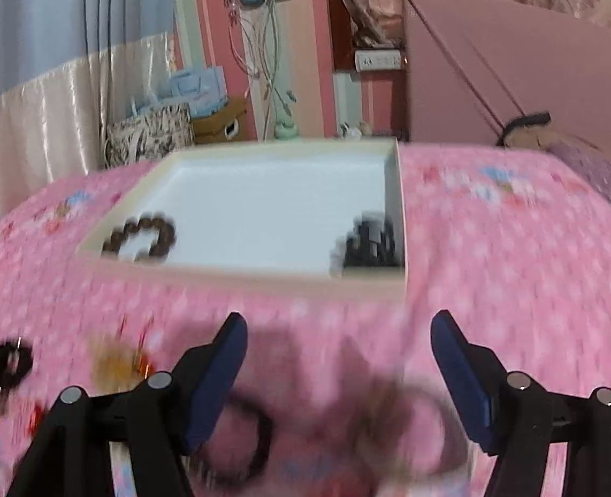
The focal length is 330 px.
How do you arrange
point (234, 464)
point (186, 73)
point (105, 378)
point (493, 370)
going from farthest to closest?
point (186, 73) → point (105, 378) → point (234, 464) → point (493, 370)

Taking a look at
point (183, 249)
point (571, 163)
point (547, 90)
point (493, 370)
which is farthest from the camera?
point (547, 90)

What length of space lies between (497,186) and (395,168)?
12.5 centimetres

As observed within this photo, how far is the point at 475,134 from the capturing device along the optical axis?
2.818 ft

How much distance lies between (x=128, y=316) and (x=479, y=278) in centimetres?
30.0

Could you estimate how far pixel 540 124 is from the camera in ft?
2.539

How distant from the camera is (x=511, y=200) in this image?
31.0cm

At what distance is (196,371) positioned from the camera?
8.4 cm

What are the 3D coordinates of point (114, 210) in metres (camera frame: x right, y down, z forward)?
(-0.230, -0.042, 0.347)

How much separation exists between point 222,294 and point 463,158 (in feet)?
1.126

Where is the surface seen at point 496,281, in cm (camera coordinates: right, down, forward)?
(15.2, 2.9, 23.2)

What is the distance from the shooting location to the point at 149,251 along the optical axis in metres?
0.305

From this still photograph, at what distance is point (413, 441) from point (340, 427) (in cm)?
4.4

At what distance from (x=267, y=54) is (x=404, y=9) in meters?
0.461

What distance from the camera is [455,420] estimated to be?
0.161 m

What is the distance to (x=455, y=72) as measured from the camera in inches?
30.68

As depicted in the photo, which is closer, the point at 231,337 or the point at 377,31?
the point at 231,337

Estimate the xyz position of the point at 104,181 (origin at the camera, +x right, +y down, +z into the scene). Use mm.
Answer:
(-346, -107, 479)

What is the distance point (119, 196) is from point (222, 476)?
420mm

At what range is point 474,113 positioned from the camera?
82.7 cm

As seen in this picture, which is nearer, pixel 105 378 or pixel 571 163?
pixel 105 378

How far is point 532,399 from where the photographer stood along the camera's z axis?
0.198 feet

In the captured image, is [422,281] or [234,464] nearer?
[234,464]
